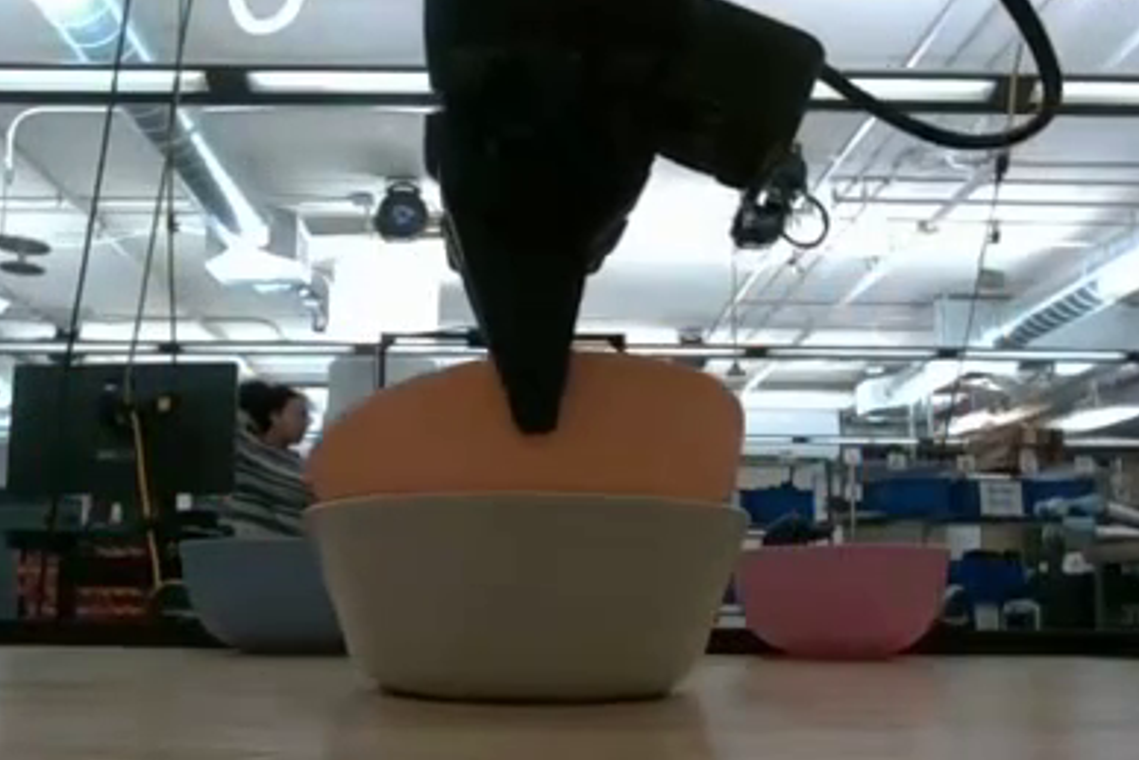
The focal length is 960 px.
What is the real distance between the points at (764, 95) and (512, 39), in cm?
10.3
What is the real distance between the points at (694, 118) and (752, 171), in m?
0.03
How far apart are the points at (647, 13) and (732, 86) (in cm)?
8.1
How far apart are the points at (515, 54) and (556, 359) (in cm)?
8.7
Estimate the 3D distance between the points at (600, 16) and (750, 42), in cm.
9.3
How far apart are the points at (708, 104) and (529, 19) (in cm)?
9.9
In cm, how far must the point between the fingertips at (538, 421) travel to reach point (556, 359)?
2.1
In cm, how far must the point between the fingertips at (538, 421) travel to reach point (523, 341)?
2.6
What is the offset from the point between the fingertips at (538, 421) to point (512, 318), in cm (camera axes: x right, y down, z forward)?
-0.8, -2.9, -1.4
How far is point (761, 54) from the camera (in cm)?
27.9
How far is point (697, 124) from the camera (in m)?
0.30
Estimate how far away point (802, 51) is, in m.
0.28
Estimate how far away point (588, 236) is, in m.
0.28
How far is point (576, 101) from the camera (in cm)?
27.8
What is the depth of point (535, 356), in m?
0.28
